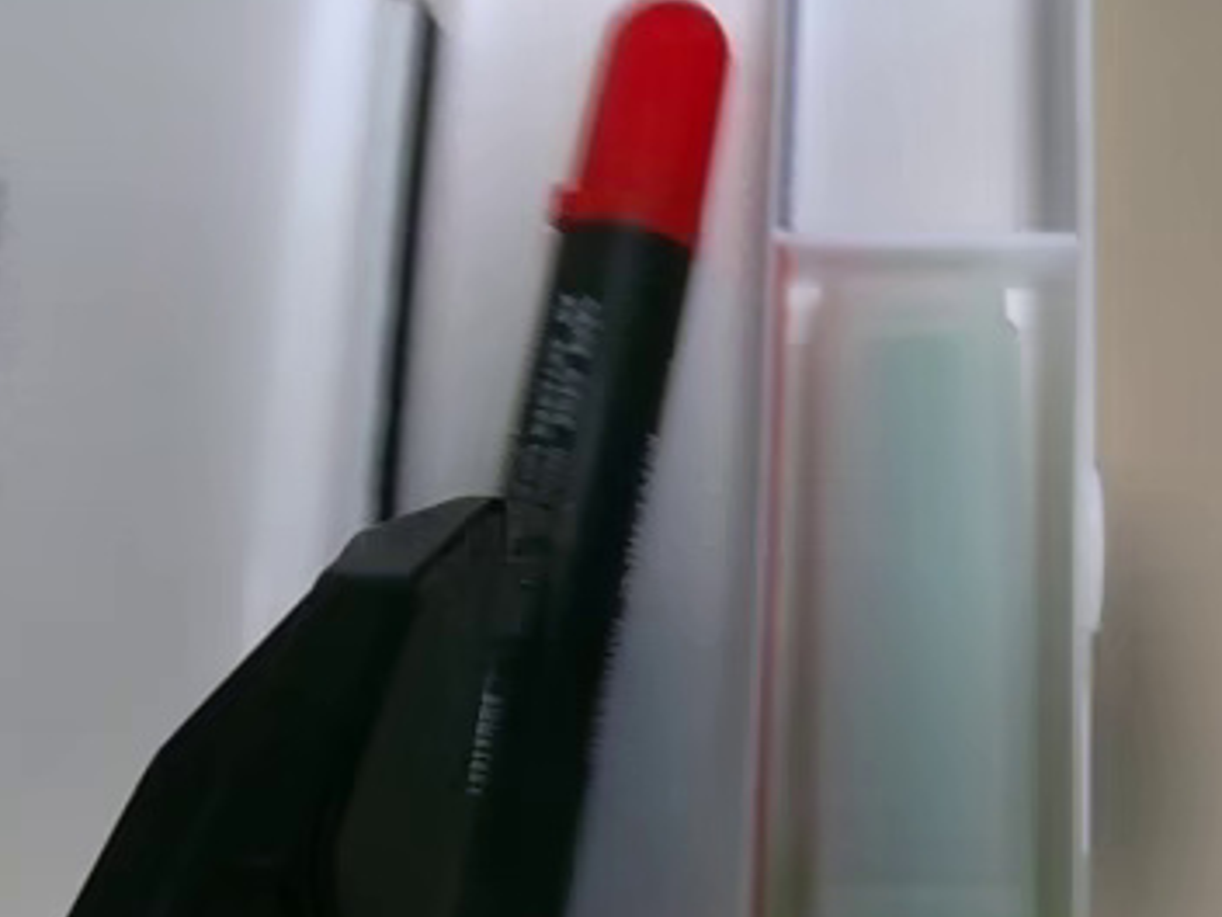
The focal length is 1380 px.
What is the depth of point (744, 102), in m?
0.177
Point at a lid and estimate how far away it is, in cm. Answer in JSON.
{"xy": [1, 376], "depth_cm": 12.9}
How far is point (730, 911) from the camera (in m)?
0.159
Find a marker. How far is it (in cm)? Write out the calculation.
Position in the image: (571, 616)
Edge pixels: (504, 494), (637, 520)
Apparent size = √((637 - 504)² + (520 - 494)²) = 136 px
True size ≈ 1.6 cm
Depth = focal length · true size / apparent size = 1380 · 1.6 / 136 = 16.2 cm
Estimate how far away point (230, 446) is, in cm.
15.4
